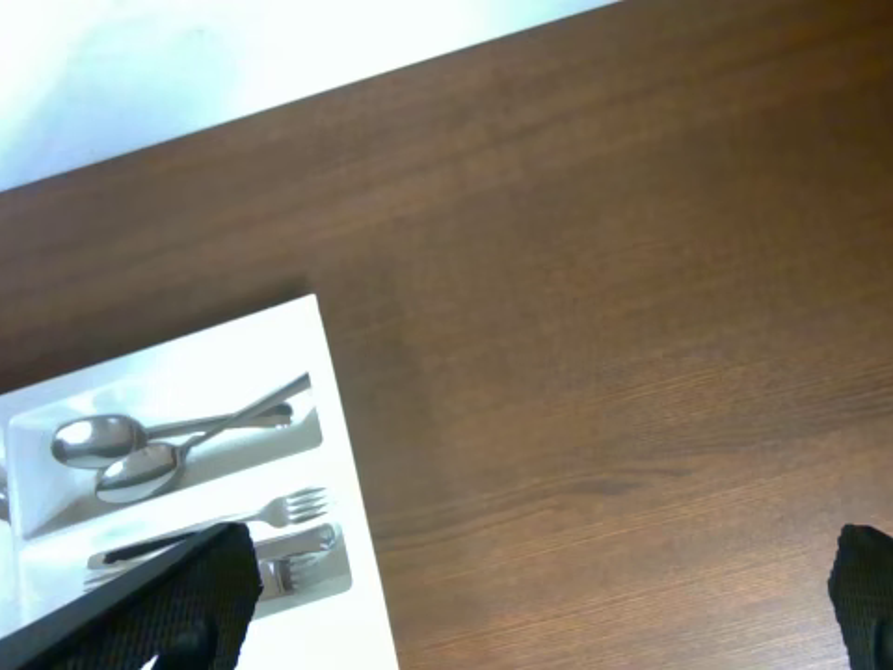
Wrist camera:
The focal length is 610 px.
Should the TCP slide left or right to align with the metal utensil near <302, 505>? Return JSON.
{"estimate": "left"}
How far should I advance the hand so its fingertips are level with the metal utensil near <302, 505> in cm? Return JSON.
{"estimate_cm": 29.8}
